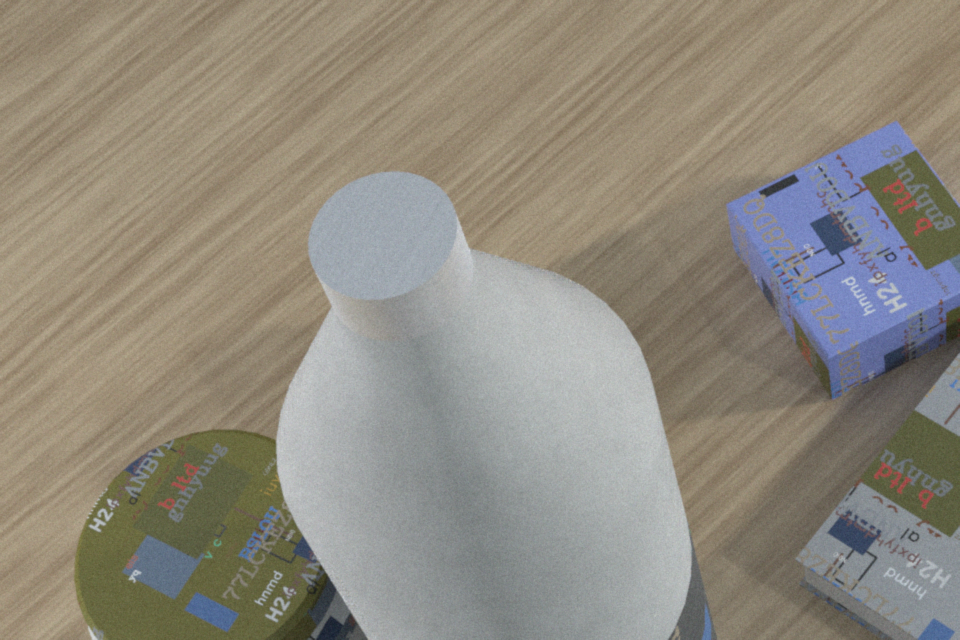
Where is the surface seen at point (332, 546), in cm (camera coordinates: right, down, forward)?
(-3.3, 5.0, 45.2)

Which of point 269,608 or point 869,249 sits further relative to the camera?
point 869,249

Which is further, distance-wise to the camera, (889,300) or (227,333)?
(227,333)

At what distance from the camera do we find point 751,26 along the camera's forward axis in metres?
0.804

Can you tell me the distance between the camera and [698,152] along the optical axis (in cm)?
77.8

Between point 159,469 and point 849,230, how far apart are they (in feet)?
0.851

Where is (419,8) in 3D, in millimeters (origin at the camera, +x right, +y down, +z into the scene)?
(-25, -128, 842)

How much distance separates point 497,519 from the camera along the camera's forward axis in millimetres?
434

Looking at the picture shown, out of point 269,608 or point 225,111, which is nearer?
point 269,608

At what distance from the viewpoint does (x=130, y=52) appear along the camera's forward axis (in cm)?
86.1

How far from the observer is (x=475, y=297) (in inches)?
16.25

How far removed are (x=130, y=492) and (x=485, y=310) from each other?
21.4 centimetres

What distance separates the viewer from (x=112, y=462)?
2.484ft

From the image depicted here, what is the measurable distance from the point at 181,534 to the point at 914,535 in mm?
236

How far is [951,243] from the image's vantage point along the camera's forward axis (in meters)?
0.700

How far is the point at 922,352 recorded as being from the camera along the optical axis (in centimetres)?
71.3

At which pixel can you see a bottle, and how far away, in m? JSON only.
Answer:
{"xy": [478, 441], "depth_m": 0.424}

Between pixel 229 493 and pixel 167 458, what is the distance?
0.024 meters
